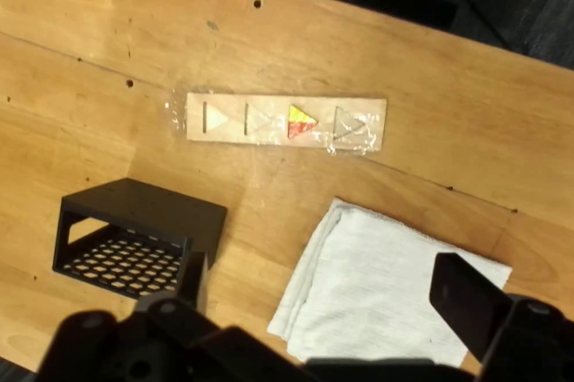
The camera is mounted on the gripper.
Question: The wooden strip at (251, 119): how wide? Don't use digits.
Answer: two inches

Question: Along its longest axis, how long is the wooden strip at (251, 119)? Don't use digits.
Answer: eight inches

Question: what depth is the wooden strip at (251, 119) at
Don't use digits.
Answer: eighteen inches

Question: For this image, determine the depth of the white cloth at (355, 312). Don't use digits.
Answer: twenty inches

